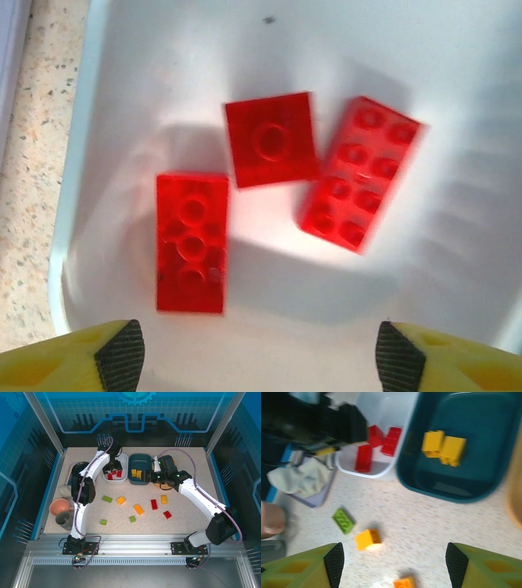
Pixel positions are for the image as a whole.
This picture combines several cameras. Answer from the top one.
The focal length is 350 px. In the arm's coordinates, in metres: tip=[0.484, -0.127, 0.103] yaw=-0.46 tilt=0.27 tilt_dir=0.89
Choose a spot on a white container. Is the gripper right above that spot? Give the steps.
White container: at (467, 80)
Spot straight below the gripper: (250, 244)
Gap right in the image: about 0.101 m
Gap up in the image: about 0.079 m
Image right, in the arm's axes = (cos(yaw), sin(yaw)) = (cos(-0.46), sin(-0.46)) = (0.896, -0.444)
Image up, in the arm's axes = (-sin(yaw), cos(yaw)) = (0.444, 0.896)
Move = gap right * image right + gap up * image up = 0.101 * (0.896, -0.444) + 0.079 * (0.444, 0.896) = (0.126, 0.026) m
New position = tip + move = (0.484, -0.127) + (0.126, 0.026) = (0.610, -0.101) m
Length of the move = sqrt(0.126^2 + 0.026^2) = 0.129 m
Lined up (within 0.02 m)? 0.129 >= 0.02, so no
